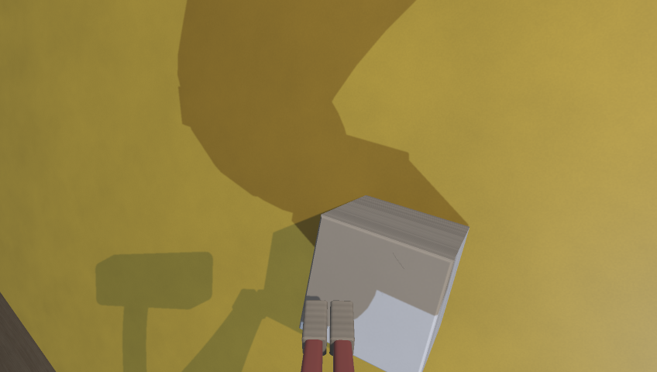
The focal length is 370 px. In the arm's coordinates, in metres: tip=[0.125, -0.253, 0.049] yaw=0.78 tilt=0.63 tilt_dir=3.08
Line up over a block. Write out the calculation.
Block: pixel (386, 277)
Spot straight below the gripper: (353, 285)
Error right in the image: about 0.013 m
Error up in the image: about 0.006 m
Image right, in the arm's axes = (cos(yaw), sin(yaw)) = (cos(0.78), sin(0.78)) = (0.711, 0.703)
Image up, in the arm's axes = (-sin(yaw), cos(yaw)) = (-0.703, 0.711)
Move = error right * image right + error up * image up = 0.013 * (0.711, 0.703) + 0.006 * (-0.703, 0.711) = (0.005, 0.013) m
Target = tip + move = (0.125, -0.253) + (0.005, 0.013) = (0.130, -0.240) m
Length of the move = sqrt(0.005^2 + 0.013^2) = 0.014 m
Lined up to begin with (within 0.02 m)? 0.014 < 0.02, so yes
